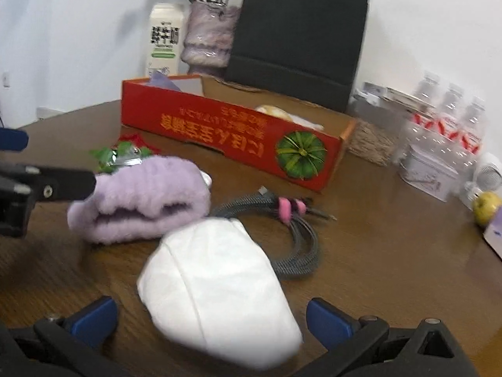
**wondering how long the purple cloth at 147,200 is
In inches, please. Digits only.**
3.9

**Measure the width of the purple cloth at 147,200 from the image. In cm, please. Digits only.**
5.4

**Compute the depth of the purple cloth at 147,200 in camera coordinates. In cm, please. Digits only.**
18.4

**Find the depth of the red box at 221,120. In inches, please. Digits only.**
13.2

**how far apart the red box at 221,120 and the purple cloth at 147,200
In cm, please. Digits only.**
19.8

